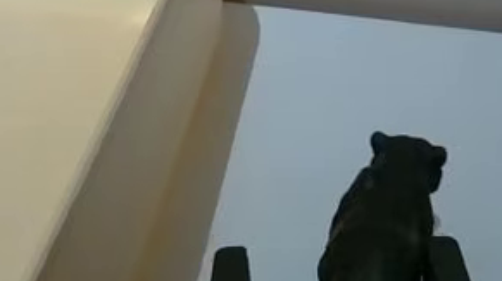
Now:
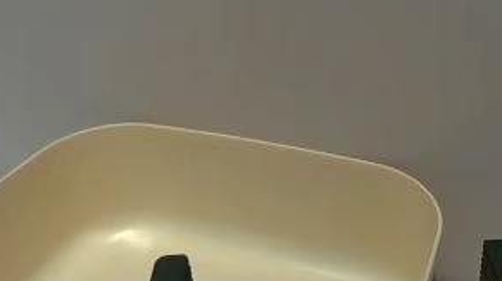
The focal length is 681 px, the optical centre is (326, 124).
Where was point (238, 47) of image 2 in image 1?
out of view
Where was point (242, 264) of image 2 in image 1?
out of view
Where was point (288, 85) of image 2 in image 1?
out of view
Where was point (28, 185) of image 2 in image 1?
out of view
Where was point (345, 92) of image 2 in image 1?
out of view
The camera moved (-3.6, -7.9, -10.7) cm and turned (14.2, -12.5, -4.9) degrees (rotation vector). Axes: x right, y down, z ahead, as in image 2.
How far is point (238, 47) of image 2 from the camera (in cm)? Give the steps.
Same point in image 1: out of view, so can't triangulate
Depth: about 38.7 cm
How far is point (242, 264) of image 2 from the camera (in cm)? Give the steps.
Same point in image 1: out of view, so can't triangulate
Depth: about 43.0 cm
